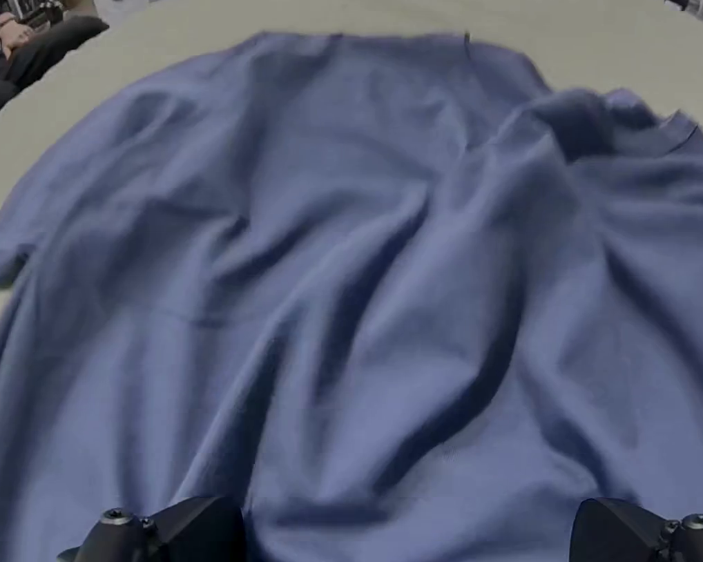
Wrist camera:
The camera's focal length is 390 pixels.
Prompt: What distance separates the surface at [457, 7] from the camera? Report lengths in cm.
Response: 32.2 centimetres

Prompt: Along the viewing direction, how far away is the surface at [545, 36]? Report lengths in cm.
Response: 27.7 centimetres

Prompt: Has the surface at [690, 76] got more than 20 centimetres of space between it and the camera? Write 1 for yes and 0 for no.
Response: 1

